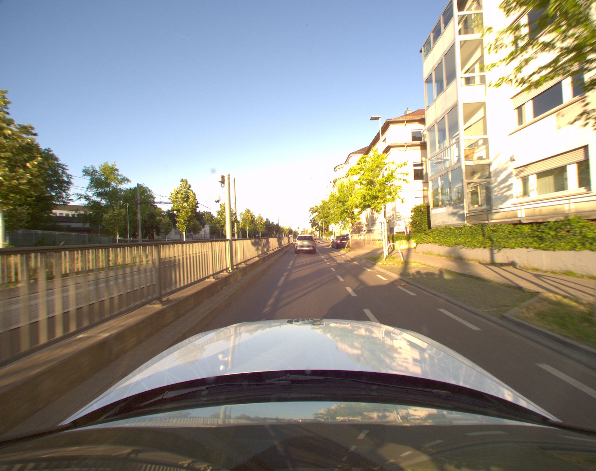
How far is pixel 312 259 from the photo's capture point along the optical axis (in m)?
14.5

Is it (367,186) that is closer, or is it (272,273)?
(272,273)

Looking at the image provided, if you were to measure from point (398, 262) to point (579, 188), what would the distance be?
20.4 ft

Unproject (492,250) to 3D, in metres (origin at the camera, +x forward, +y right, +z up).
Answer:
(8.45, 7.22, -0.59)

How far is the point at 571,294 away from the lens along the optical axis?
14.6ft

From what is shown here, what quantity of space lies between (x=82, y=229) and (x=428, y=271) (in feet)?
258

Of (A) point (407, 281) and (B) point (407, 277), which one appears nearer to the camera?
(A) point (407, 281)

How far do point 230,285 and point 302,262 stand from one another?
22.4 ft

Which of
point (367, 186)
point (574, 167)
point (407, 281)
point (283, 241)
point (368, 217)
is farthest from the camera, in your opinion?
point (368, 217)

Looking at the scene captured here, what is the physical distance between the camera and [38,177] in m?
7.34

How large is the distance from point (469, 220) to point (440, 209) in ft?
7.86

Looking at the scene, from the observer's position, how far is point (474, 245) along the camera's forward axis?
9222 millimetres

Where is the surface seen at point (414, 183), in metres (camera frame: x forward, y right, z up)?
(22.46, 11.35, 5.06)

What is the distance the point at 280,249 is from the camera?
18.9 meters

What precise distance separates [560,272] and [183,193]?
66.1 ft

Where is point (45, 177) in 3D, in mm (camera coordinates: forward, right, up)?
(7548, -8684, 1896)

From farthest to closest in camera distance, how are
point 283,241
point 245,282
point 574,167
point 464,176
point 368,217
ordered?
point 368,217 > point 283,241 > point 464,176 > point 574,167 > point 245,282

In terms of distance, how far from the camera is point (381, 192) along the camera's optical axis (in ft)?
41.1

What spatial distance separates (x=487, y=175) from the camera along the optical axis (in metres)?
11.1

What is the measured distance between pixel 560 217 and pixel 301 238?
13882 mm

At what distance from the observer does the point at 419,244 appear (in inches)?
552

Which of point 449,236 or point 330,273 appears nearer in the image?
point 330,273

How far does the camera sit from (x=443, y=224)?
12521mm
